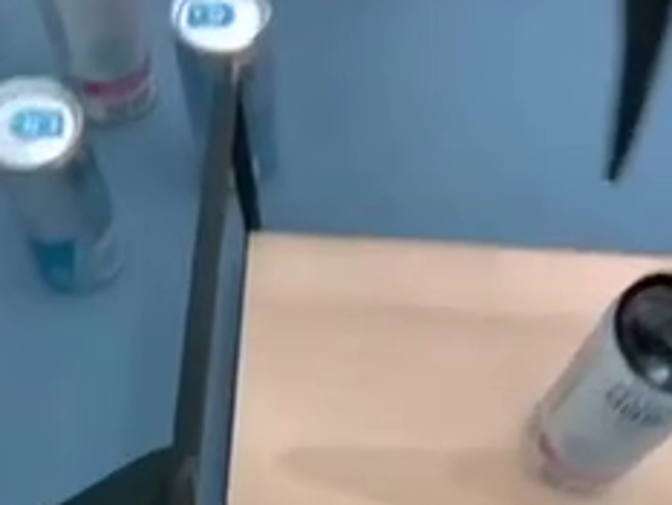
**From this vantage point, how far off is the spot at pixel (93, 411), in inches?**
21.0

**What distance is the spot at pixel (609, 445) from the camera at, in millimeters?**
419

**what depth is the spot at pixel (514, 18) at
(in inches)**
27.2

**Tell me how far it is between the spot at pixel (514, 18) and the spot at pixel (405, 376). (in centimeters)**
31.3

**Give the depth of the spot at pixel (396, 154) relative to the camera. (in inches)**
24.7

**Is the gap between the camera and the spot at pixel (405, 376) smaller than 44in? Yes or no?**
yes

